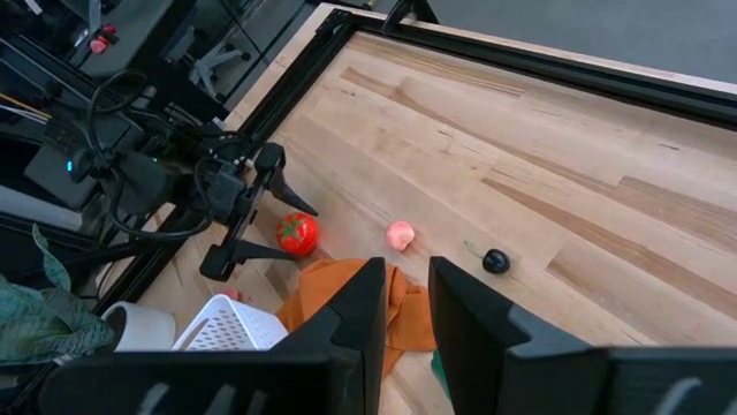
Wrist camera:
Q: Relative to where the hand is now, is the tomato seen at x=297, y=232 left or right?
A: The answer is left.
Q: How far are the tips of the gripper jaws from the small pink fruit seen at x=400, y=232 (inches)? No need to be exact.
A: roughly 12 inches
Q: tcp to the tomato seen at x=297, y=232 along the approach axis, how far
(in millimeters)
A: That'd be 335 millimeters.
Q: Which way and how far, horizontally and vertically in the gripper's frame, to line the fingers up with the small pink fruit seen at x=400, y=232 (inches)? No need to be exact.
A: Move 1 inch to the right and 5 inches down.
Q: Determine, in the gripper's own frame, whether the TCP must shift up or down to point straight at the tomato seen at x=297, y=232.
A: To aim directly at the tomato seen at x=297, y=232, the end effector must shift, in its own frame, down.
